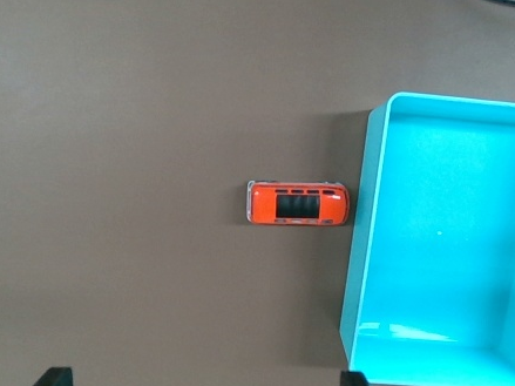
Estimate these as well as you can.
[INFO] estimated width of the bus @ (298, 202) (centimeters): 5
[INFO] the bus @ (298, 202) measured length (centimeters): 12
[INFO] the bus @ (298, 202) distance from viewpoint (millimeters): 519
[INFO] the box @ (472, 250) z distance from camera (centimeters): 59
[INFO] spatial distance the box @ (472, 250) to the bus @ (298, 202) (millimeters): 253
